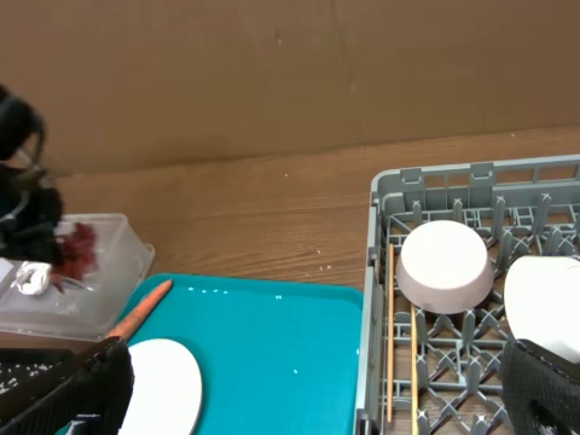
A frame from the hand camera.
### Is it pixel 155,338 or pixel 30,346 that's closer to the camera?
Pixel 155,338

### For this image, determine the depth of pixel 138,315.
Roughly 63.1 centimeters

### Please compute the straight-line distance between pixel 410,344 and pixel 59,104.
Roughly 83.8 centimeters

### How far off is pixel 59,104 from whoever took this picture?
Roughly 85.6 centimeters

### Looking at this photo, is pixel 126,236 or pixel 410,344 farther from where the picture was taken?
Pixel 126,236

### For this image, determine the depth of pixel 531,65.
Roughly 58.2 centimeters

